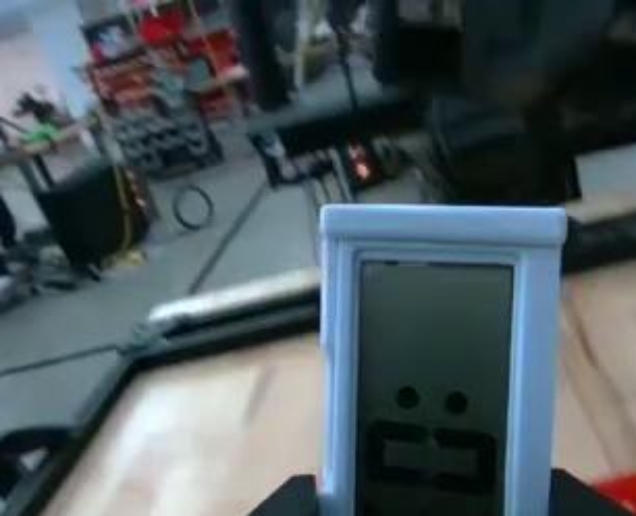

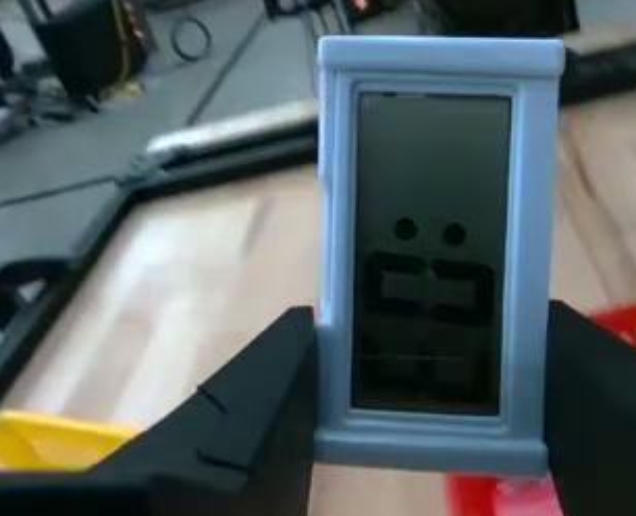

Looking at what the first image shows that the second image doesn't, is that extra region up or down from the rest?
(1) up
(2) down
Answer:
(1)
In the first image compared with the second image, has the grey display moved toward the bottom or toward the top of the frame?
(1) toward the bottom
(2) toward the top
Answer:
(1)
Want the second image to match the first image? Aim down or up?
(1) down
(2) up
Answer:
(2)
